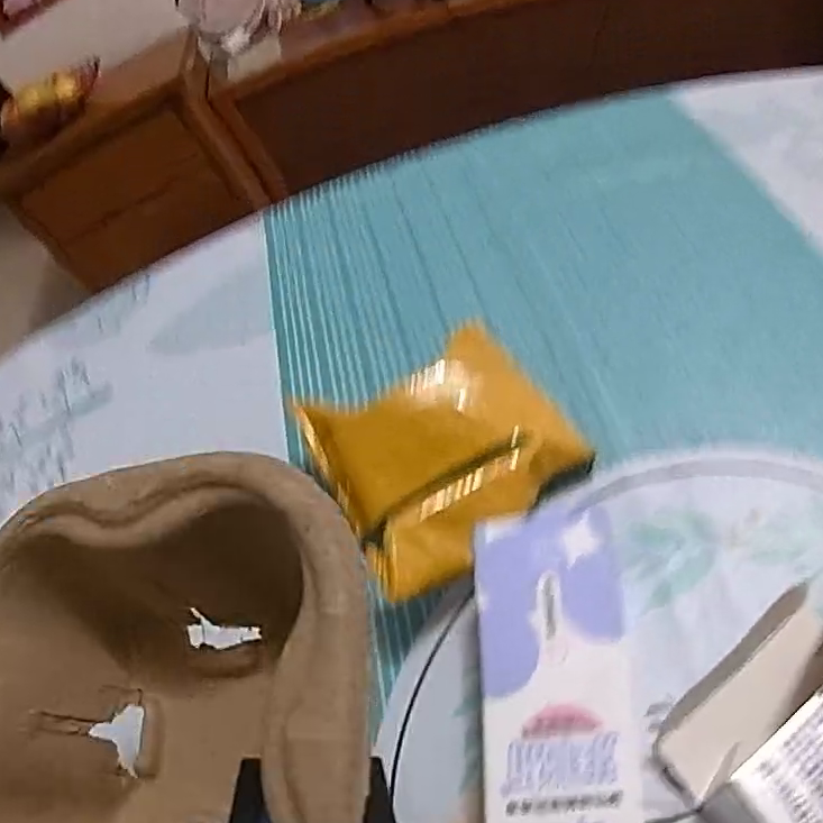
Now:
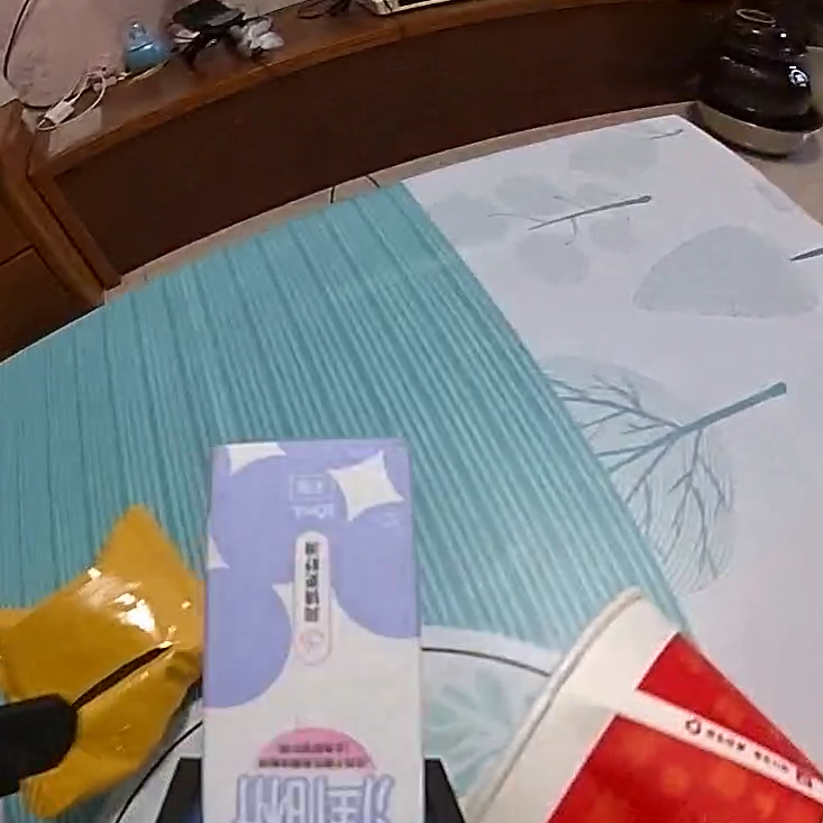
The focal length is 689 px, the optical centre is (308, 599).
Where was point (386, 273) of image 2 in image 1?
[672, 161]
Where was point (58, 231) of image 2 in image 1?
[239, 153]
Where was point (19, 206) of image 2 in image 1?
[201, 125]
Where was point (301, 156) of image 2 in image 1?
[483, 96]
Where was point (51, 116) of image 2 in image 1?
[226, 44]
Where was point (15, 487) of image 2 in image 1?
[308, 314]
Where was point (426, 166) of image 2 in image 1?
[605, 116]
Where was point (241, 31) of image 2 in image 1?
out of view
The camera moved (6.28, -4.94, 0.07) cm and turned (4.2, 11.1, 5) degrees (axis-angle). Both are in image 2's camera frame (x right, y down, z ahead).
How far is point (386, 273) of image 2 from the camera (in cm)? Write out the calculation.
Match in image 1: (672, 161)
Lens distortion: too large to triangulate
Depth by eye ≈ 26.3 cm
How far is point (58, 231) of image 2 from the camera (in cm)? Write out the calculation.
Match in image 1: (239, 153)
Lens distortion: too large to triangulate
Depth by eye ≈ 123.1 cm
